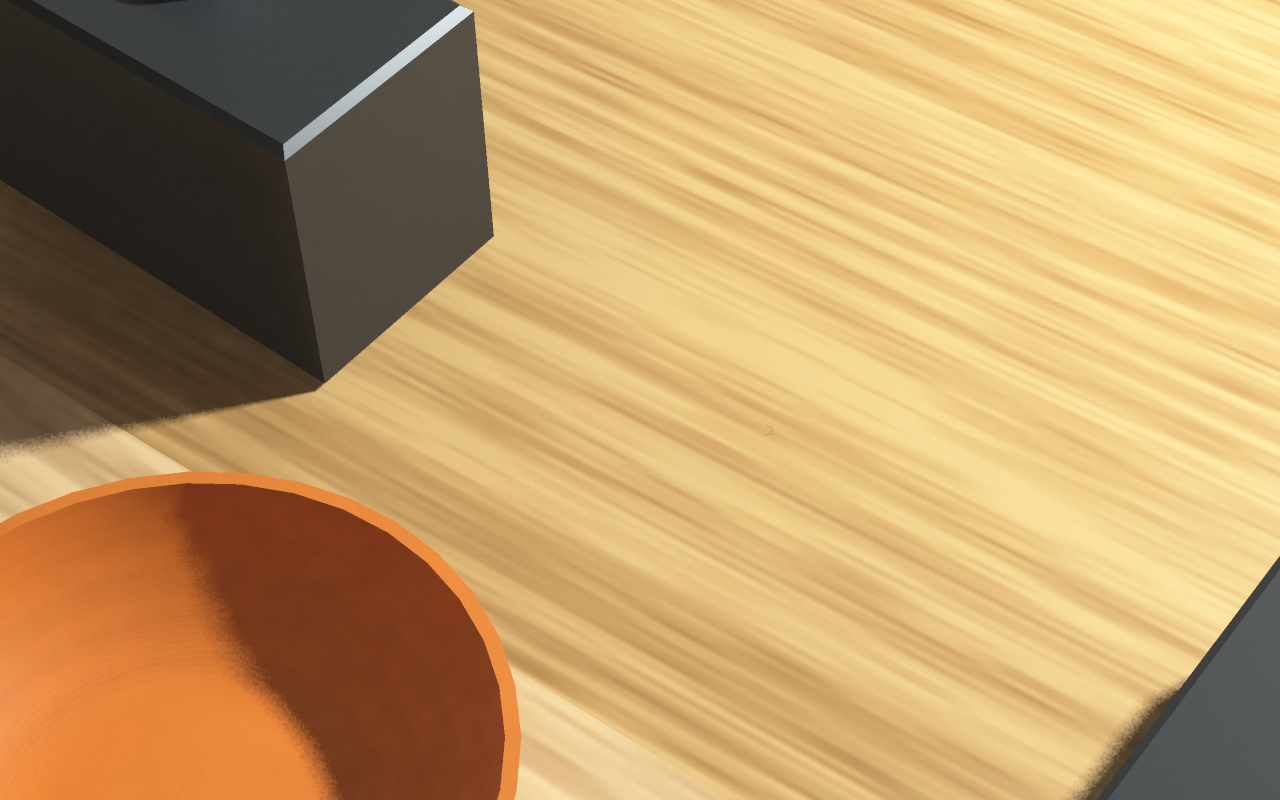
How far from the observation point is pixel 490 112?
0.586m

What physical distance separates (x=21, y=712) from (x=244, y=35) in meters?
0.149

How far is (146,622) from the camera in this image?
472 mm

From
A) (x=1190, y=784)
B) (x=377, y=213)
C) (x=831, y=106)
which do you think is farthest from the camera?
(x=831, y=106)

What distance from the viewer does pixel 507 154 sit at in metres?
0.576

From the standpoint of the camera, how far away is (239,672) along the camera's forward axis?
0.470 m

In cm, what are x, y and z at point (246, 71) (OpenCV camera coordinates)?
(-8.3, -6.9, 48.7)

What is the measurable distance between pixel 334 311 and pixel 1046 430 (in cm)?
16.0

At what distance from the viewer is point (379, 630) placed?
0.463m

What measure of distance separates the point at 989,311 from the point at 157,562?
0.653ft

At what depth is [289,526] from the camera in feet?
1.539

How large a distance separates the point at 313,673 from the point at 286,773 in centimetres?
2.2

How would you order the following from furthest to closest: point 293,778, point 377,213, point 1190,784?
point 377,213 > point 293,778 > point 1190,784

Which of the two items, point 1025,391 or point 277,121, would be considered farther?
point 1025,391

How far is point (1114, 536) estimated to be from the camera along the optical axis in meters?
0.495

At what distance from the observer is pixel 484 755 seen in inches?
17.12

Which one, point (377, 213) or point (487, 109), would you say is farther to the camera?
point (487, 109)

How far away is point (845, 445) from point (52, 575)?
0.172m

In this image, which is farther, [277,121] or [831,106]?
[831,106]

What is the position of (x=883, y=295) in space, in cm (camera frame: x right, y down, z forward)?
(5.7, -2.4, 54.2)

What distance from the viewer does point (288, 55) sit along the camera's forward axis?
0.490 meters

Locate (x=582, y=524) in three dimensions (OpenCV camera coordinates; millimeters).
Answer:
(-12, 27, 500)
